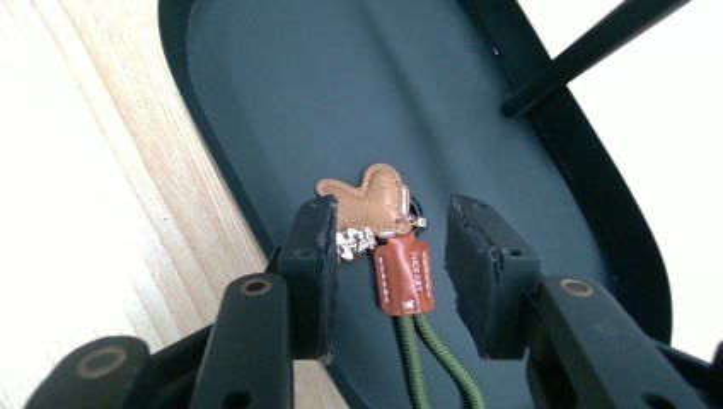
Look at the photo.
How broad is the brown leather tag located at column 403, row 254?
0.025 m
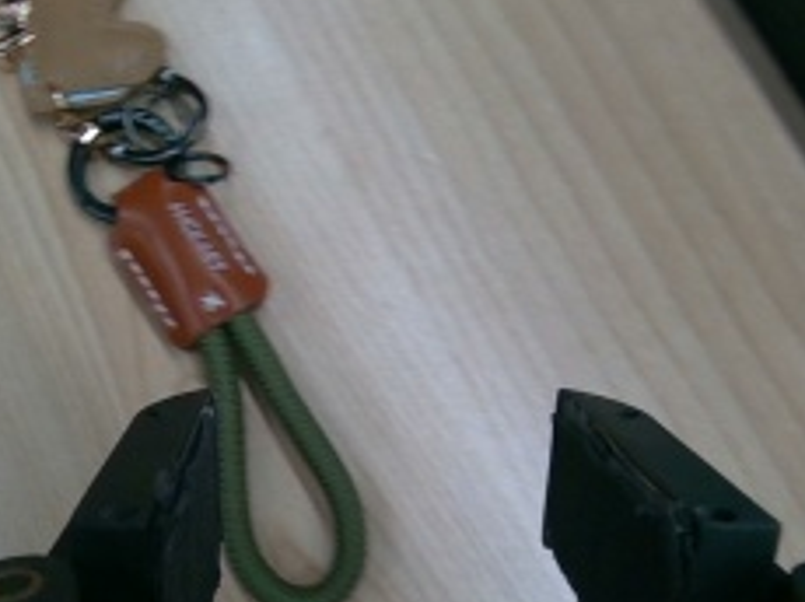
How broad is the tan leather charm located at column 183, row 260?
0.024 m
